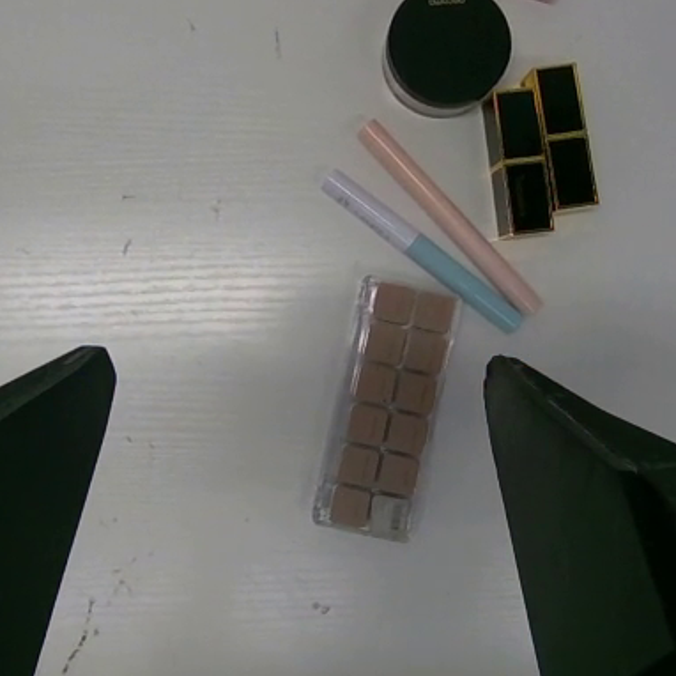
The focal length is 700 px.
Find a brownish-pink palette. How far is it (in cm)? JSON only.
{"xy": [406, 322], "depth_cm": 35.2}
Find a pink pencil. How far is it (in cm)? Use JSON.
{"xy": [376, 137], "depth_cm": 36.1}
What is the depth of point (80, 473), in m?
0.13
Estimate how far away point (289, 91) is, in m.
0.36
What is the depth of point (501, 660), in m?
0.36
